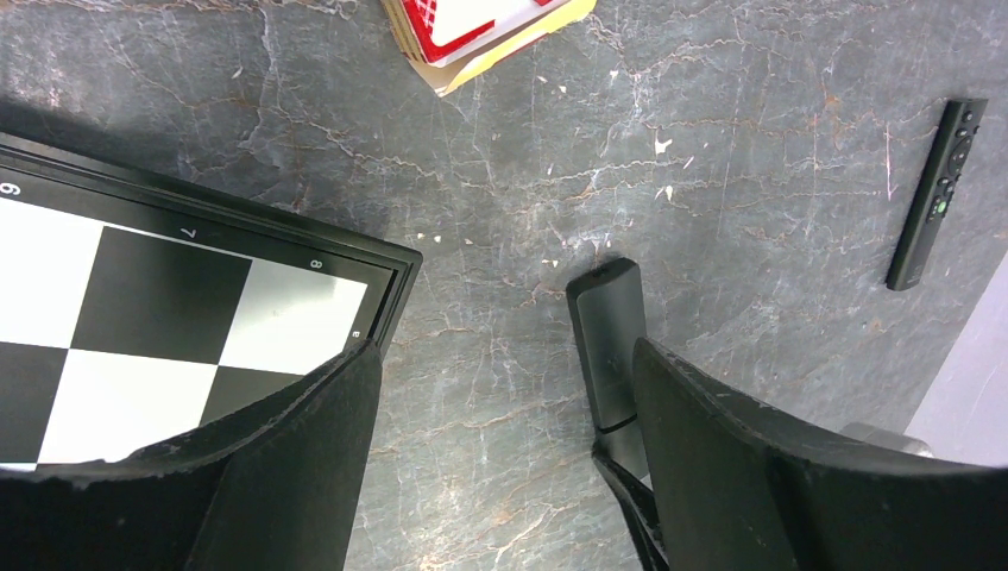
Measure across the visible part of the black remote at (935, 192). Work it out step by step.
Actual span ≈ 15.0 cm
Edges: (902, 289), (968, 99)
Span in pixels = √((968 − 902)² + (289 − 99)²) = 201 px
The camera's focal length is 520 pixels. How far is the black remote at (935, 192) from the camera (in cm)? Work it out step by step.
Distance = focal length × actual span / span in pixels = 520 × 15.0 / 201 = 38.8 cm
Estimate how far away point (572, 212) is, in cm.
22.9
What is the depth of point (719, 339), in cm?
33.2
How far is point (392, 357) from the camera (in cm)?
21.0
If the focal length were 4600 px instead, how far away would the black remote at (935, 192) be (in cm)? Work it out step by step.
Distance = focal length × actual span / span in pixels = 4600 × 15.0 / 201 = 343.3 cm
